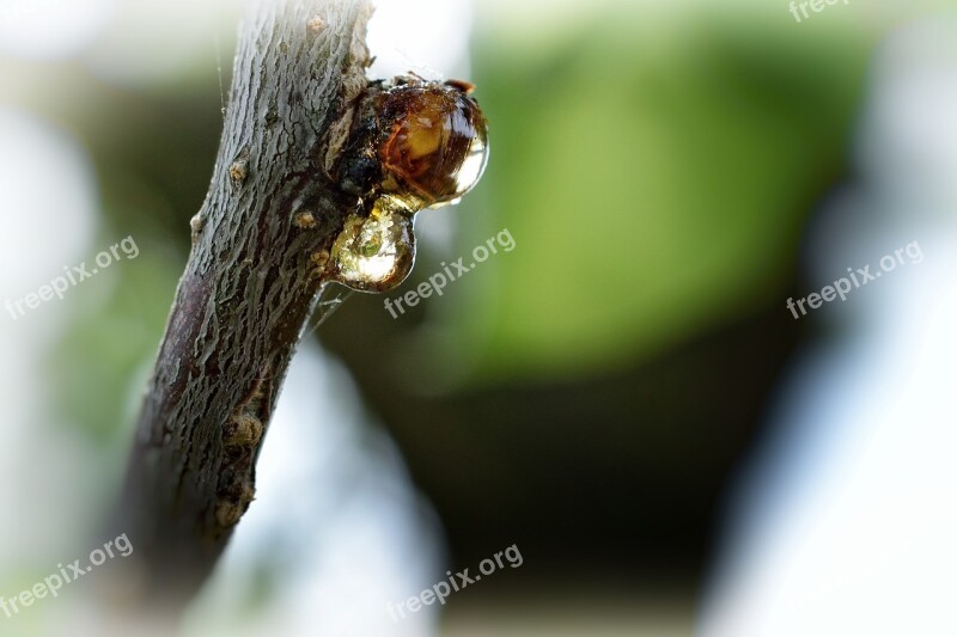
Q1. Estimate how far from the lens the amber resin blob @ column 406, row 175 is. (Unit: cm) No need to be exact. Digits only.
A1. 9

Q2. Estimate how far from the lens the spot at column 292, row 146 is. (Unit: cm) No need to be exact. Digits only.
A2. 9

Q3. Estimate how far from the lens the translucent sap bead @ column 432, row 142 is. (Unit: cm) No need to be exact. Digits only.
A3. 9

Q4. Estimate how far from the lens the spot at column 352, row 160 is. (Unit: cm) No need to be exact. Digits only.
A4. 9

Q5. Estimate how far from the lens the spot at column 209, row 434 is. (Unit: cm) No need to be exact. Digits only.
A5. 10

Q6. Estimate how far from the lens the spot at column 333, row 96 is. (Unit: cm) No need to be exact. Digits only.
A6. 9

